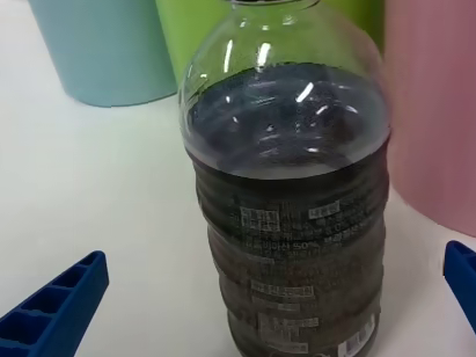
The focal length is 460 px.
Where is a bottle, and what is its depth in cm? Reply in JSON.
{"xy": [286, 125], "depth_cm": 12.3}
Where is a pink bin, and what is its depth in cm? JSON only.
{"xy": [471, 15], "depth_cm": 19.1}
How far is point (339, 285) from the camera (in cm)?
15.3
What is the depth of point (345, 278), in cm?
15.3
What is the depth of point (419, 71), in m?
0.226
